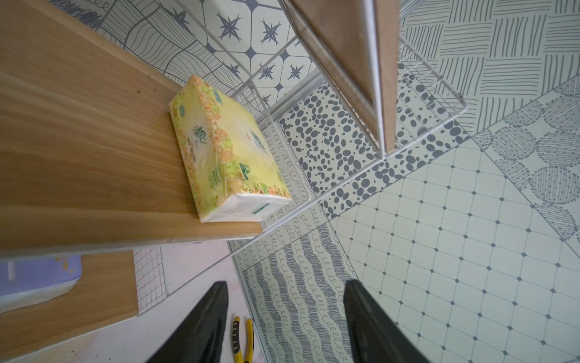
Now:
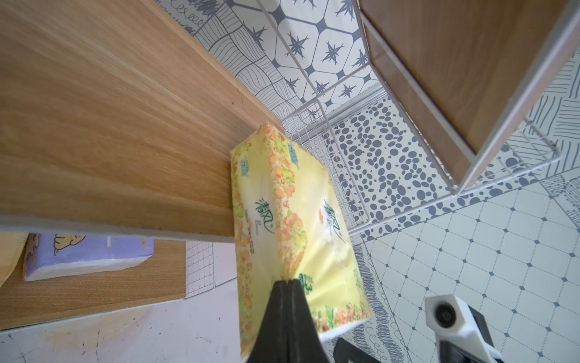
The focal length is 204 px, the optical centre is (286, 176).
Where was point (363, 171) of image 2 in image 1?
[321, 152]
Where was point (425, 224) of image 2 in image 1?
[380, 193]
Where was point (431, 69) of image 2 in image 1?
[326, 25]
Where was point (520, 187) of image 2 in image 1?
[457, 145]
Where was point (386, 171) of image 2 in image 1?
[342, 148]
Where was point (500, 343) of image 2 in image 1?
[452, 289]
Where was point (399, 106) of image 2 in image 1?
[326, 77]
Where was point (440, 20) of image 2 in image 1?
out of view
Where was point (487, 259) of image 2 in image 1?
[436, 216]
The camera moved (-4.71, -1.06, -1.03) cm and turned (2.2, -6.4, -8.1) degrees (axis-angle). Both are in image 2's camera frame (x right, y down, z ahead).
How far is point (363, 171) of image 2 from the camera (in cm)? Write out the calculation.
Same point in image 1: (321, 152)
Lens distortion: small
Corrected for the turn = (321, 152) rotated by (-2.2, 6.4, 8.1) degrees = (347, 166)
Parallax in x = 347 - 363 = -16 px
Pixels from centre = 347 - 286 = 61 px
Depth = (focal length · move right - pixels from centre · move ahead) / parallax = (204 · (-4.71) - 61 · (-1.03)) / (-16) = (-960.84 - (-62.83)) / (-16) = -898.01 / (-16) = 56.1 cm
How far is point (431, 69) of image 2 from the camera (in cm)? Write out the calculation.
Same point in image 1: (326, 25)
Lens distortion: small, but non-square pixels can throw off triangulation
Depth ≈ 13.8 cm
